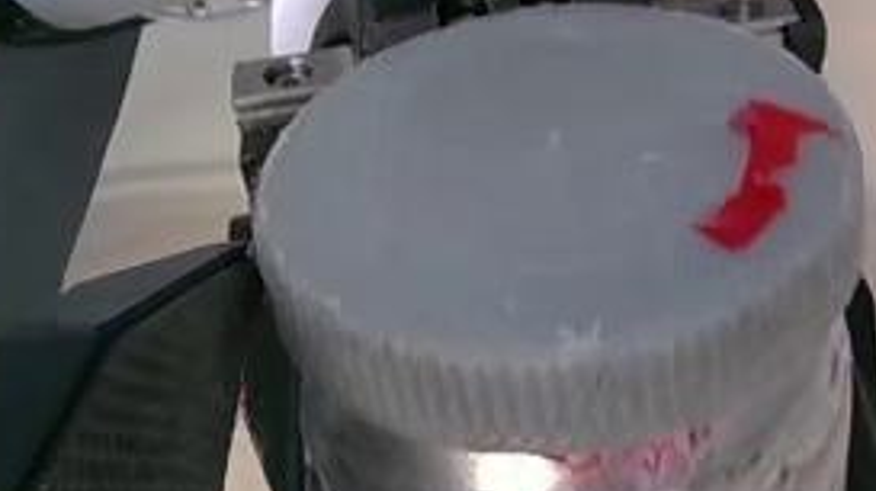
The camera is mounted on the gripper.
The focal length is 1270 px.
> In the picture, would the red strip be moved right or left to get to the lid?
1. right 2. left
2
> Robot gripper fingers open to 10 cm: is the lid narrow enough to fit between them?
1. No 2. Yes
2
